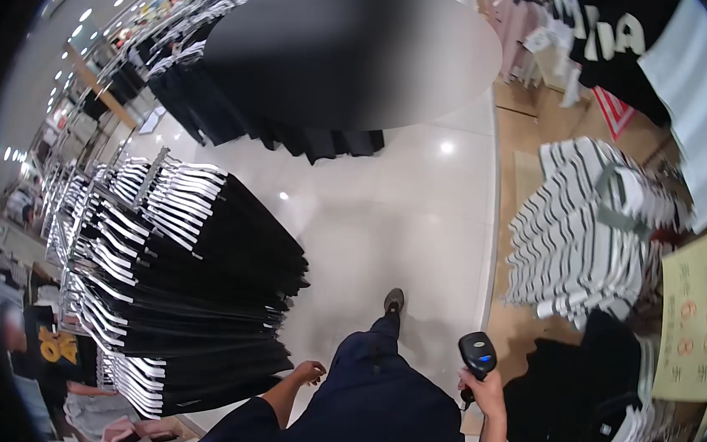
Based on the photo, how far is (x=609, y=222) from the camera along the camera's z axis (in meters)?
0.38

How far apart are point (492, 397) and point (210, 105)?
259.4 cm

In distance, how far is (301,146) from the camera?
1985 mm

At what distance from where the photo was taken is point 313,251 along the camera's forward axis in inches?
68.65

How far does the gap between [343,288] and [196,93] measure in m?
2.06

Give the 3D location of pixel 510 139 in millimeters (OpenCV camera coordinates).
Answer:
(1165, -625, 1602)

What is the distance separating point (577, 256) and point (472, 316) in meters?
1.01

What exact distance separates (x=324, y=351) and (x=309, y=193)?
3.784 ft

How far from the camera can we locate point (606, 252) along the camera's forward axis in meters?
0.38

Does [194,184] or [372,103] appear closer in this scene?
[194,184]

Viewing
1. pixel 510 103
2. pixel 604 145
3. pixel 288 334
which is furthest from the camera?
pixel 510 103

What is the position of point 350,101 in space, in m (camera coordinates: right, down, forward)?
(-0.031, -0.864, 1.722)

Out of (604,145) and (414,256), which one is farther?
(414,256)

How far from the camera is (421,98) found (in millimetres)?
1911

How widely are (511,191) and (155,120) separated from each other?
18.094 feet

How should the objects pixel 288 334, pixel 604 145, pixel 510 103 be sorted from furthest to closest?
pixel 510 103, pixel 288 334, pixel 604 145

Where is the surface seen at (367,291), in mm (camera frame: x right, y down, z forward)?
(82, 426, 1523)

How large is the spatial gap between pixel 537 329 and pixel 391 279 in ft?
3.23

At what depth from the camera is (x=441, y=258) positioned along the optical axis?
5.264 ft

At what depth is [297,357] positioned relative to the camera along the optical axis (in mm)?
1426

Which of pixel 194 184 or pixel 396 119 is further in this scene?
pixel 396 119

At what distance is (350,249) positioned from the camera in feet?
5.58

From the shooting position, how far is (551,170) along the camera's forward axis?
2.304 ft
